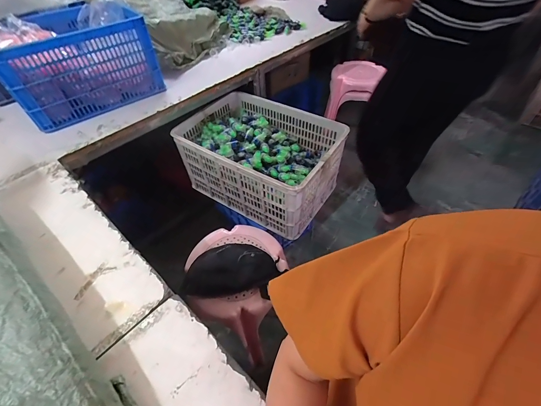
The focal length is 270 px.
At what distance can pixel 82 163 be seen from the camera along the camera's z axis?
93.5cm

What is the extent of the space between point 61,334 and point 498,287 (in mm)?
555

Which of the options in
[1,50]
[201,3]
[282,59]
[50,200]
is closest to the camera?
[50,200]

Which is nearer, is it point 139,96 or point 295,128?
point 139,96

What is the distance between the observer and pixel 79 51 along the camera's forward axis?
92.8 cm

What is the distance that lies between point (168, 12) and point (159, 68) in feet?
2.241

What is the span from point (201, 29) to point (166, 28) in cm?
20.1

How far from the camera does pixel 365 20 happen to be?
1130 mm

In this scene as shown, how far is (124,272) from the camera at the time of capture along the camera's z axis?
58.4cm

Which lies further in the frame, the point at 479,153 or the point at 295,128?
the point at 479,153

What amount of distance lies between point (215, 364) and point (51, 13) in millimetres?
1433

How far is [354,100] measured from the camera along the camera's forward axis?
190.6 cm

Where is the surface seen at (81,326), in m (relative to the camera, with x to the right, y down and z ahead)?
(-0.362, 0.236, 0.517)

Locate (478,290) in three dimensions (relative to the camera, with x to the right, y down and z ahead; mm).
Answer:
(114, 48, 148)

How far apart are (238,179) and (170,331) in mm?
637

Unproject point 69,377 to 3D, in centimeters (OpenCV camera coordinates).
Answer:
(-28.2, 24.5, 37.9)

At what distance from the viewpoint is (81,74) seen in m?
0.964

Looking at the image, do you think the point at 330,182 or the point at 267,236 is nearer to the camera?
the point at 267,236

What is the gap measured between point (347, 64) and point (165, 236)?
1.791 meters

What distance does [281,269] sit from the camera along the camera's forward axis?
2.884ft

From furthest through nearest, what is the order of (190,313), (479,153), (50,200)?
(479,153)
(50,200)
(190,313)

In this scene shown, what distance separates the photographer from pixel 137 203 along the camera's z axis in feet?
4.161

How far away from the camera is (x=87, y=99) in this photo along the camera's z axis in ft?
3.320
